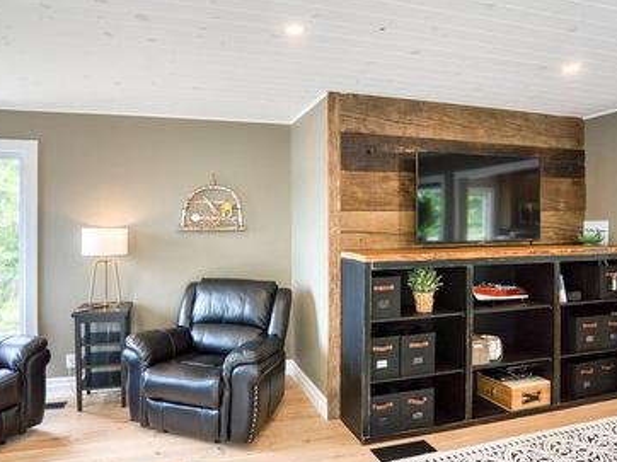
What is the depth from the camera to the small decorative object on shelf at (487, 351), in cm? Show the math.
Edges: (471, 349), (503, 349)
Actual size across the line of sight ≈ 23.6 cm
Size in pixels = 503 − 471 = 32 px
Focal length ≈ 400 px
Distance = focal length × actual size ÷ size in pixels = 400 × 23.6 ÷ 32 = 295.0 cm
